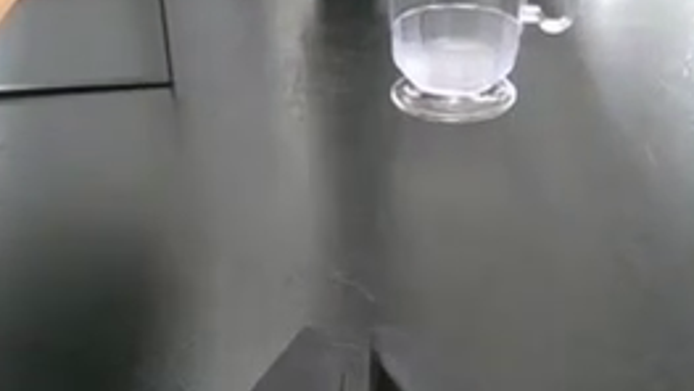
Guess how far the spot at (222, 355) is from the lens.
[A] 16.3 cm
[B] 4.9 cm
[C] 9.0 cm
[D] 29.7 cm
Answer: D
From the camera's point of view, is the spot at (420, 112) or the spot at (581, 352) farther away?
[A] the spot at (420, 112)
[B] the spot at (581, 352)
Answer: A
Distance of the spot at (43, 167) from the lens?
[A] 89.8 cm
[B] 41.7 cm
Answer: B
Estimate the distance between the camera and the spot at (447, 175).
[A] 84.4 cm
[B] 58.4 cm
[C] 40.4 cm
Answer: C
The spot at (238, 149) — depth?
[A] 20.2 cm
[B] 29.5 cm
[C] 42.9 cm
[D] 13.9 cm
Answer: C
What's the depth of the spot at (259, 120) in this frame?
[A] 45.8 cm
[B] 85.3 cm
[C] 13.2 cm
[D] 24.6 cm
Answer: A
